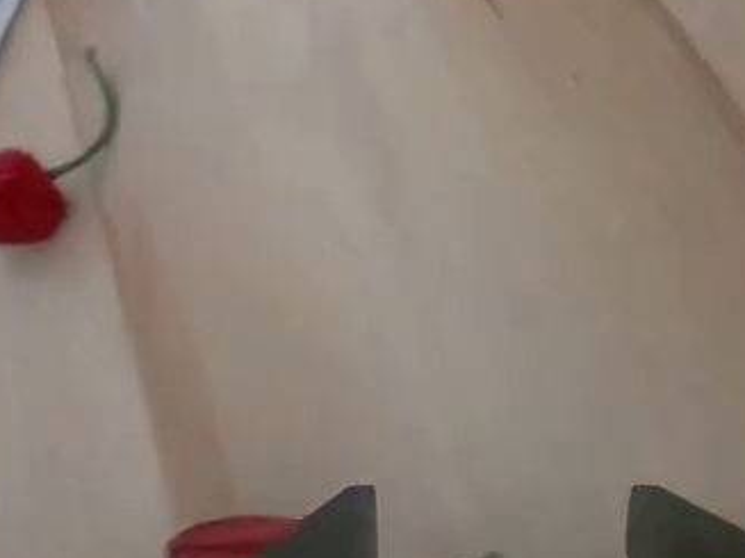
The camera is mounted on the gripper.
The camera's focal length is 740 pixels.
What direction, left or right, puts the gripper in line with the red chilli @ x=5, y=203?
left

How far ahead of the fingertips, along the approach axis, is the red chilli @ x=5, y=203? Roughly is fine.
8 centimeters

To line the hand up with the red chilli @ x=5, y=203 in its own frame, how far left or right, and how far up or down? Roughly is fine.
11 centimeters to the left and 3 centimeters up

